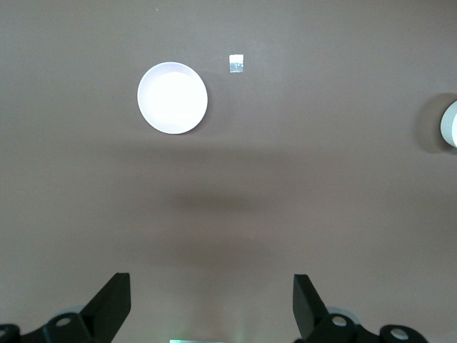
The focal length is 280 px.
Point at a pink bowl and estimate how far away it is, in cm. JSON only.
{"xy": [172, 97], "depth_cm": 51.4}
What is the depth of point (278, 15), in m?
0.478
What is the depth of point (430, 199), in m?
0.587
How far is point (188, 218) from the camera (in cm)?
58.6
